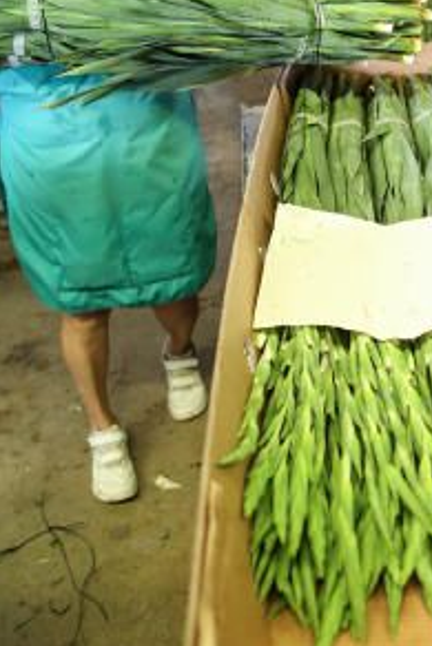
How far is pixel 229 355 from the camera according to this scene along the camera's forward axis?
1.12 m

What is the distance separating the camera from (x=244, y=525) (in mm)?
1049

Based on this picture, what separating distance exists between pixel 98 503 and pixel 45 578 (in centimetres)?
25

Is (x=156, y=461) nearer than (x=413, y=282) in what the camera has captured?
No

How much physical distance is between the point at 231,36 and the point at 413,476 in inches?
33.0

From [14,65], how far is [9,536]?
4.10 ft

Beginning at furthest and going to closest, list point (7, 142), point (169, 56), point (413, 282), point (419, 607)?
point (7, 142)
point (169, 56)
point (413, 282)
point (419, 607)

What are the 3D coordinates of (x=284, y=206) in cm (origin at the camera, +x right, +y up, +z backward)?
(11, 19, -146)

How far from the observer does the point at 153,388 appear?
2.85 meters

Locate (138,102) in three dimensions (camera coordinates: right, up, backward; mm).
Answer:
(-166, 473, -1900)

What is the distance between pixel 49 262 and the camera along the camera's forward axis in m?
2.13

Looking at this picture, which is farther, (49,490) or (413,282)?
(49,490)

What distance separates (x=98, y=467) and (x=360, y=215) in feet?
4.00

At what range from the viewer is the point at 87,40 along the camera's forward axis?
1557 millimetres

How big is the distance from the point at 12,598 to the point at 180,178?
1048 millimetres

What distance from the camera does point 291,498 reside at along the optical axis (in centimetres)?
107

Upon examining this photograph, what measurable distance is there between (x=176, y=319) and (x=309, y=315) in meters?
1.20

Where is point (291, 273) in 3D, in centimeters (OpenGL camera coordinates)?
(11, 8, -135)

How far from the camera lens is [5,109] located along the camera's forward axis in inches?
76.5

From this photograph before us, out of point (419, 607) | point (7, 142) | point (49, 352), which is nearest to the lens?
point (419, 607)

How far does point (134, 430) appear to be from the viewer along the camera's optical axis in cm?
268

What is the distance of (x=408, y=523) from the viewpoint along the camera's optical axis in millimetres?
1078

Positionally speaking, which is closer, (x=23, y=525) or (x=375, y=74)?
(x=375, y=74)
